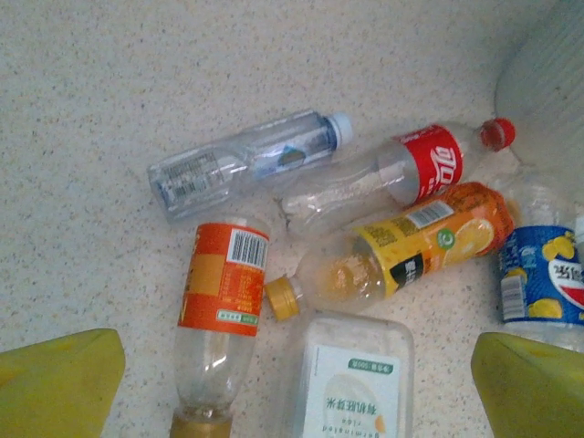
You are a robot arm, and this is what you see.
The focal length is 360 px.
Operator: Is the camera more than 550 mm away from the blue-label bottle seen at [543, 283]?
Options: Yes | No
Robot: No
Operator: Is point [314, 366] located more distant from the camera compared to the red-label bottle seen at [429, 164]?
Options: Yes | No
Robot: No
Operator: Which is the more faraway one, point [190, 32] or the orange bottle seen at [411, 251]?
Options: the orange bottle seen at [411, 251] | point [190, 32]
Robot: point [190, 32]
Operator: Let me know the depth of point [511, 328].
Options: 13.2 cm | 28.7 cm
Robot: 28.7 cm
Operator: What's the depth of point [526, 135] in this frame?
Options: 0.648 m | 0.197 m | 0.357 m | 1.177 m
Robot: 0.357 m
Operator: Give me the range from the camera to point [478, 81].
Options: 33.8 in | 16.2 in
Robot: 16.2 in
